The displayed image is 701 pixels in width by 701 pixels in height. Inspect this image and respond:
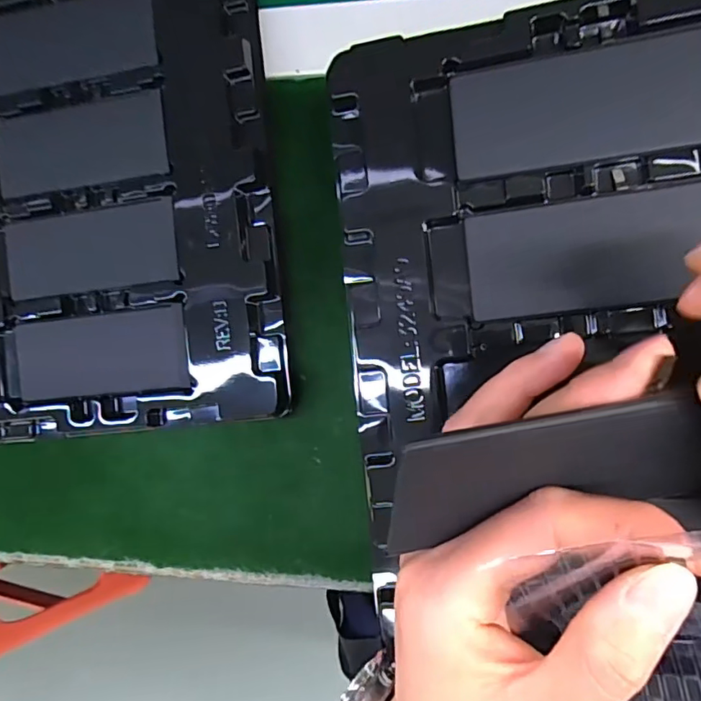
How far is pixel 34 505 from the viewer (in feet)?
1.140

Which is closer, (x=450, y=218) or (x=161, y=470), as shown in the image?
(x=450, y=218)

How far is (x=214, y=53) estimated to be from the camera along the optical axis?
0.297m

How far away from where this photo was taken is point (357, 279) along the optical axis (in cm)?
25.0

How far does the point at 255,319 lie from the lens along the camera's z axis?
0.297m

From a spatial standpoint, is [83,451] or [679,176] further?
[83,451]

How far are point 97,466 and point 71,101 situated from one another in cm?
22.1

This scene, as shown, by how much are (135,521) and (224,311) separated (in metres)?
0.149

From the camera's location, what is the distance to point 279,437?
1.018 ft

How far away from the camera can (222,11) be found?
11.79 inches

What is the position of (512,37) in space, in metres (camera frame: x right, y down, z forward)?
(0.069, -0.134, 0.226)

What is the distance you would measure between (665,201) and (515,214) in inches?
2.38

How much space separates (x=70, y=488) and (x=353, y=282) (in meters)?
0.237

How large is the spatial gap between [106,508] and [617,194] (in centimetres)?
33.8

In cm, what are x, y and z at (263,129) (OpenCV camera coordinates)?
(-4.9, -12.4, 30.3)

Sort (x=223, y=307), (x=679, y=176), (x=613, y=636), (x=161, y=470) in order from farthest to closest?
(x=161, y=470)
(x=223, y=307)
(x=679, y=176)
(x=613, y=636)

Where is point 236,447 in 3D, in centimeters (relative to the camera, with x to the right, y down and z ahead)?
(-6.7, 5.7, 31.3)

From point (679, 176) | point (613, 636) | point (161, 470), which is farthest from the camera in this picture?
point (161, 470)

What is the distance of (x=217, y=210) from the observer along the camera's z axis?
29.7cm

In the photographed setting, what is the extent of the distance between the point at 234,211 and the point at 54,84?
5.56 inches

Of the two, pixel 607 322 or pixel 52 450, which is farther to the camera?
pixel 52 450

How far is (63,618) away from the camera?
91.5 cm

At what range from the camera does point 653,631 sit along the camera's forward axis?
12.4 centimetres
